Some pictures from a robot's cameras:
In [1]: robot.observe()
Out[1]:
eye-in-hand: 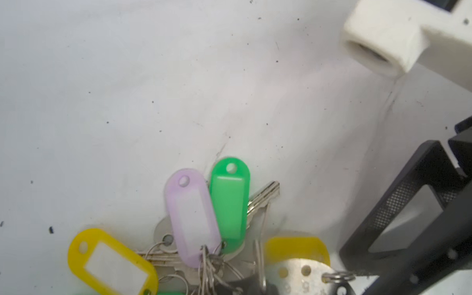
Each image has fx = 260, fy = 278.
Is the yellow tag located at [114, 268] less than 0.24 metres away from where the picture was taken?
yes

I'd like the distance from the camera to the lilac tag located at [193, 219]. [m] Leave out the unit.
0.142

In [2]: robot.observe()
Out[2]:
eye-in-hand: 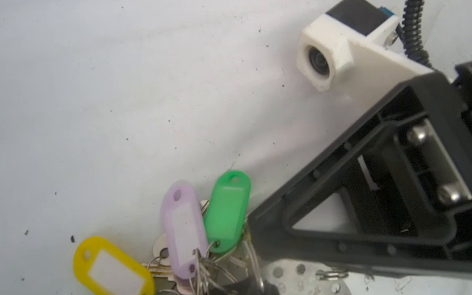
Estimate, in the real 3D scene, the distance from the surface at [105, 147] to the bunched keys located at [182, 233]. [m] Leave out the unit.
0.070

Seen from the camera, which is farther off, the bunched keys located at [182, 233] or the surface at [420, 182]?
bunched keys located at [182, 233]

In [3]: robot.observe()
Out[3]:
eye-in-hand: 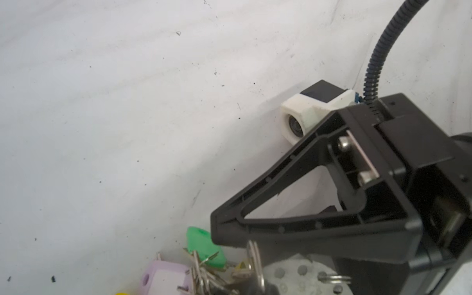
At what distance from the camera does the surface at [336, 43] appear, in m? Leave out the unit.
0.275

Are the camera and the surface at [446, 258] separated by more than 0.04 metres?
yes

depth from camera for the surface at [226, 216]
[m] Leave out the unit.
0.119

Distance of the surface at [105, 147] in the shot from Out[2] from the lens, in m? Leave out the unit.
0.166

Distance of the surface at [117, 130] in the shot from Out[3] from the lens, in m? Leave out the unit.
0.207

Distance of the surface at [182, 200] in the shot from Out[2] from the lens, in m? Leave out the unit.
0.146

